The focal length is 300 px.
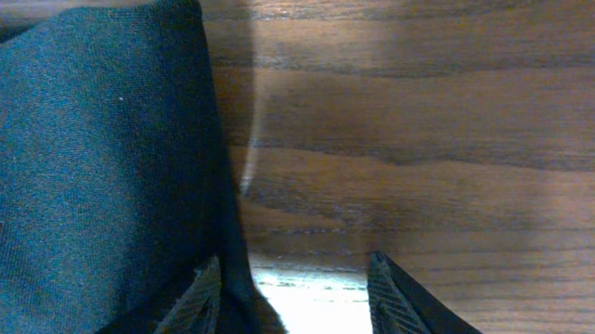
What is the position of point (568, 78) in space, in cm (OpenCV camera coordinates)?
(7.8, -2.5, 8.5)

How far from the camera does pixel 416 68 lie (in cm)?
9.0

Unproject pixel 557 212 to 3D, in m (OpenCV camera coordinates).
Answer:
(0.079, 0.014, 0.089)

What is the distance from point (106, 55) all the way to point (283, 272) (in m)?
0.09

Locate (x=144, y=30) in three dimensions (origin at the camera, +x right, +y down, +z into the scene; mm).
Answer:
(-45, -41, 91)

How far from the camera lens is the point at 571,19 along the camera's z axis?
0.273 ft

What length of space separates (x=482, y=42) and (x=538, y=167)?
4.1 cm

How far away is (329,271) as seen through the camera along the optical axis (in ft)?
0.33

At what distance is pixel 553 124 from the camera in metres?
0.09

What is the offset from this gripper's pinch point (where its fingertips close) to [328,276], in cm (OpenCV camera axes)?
(1.2, 0.2, 0.6)

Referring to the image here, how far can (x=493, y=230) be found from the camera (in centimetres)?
9.2

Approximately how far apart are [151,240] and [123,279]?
17mm

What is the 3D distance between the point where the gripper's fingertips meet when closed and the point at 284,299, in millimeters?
15

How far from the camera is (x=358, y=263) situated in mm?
99

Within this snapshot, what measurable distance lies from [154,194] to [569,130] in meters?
0.12

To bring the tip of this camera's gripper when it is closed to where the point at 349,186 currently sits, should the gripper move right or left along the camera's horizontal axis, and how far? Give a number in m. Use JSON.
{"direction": "right", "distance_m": 0.018}

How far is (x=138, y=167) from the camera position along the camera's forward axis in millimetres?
94

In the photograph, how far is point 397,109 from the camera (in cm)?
9.2

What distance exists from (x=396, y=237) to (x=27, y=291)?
0.13m

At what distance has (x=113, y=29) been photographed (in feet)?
0.30

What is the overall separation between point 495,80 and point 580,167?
0.04 m
